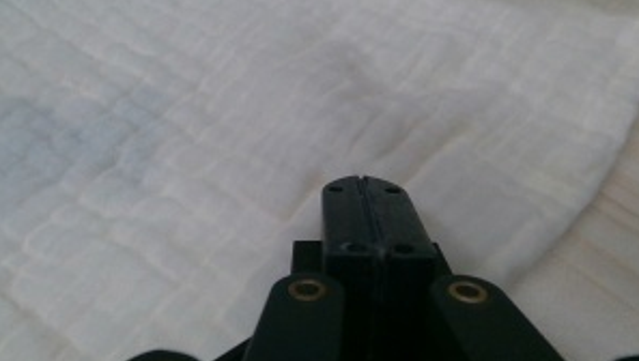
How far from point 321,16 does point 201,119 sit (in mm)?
53

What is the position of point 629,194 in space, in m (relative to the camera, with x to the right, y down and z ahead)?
(0.081, 0.004, 0.122)

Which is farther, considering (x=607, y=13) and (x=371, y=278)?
(x=607, y=13)

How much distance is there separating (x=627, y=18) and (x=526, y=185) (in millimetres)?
72

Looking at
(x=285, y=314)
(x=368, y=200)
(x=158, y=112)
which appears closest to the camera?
(x=285, y=314)

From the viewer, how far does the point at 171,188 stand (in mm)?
127

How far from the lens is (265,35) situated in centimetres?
14.9

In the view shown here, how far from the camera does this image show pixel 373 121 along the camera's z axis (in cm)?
13.4

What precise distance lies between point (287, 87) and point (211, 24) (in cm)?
3.6

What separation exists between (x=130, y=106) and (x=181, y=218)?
4.1 centimetres

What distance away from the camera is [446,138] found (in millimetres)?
131

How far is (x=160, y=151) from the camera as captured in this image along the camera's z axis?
0.132m

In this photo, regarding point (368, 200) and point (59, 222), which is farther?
point (59, 222)

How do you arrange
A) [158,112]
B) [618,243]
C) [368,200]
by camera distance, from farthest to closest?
[158,112], [618,243], [368,200]

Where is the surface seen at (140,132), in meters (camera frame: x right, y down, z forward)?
(-0.052, -0.014, 0.135)

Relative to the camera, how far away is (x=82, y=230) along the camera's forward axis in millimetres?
122

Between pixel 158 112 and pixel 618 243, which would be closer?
pixel 618 243

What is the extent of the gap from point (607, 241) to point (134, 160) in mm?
126

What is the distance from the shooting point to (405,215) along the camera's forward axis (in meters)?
0.083

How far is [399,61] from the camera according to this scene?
0.143 metres

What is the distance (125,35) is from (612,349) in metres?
0.162

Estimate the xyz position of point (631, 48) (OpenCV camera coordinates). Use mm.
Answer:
(95, -40, 142)

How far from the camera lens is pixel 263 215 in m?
0.122
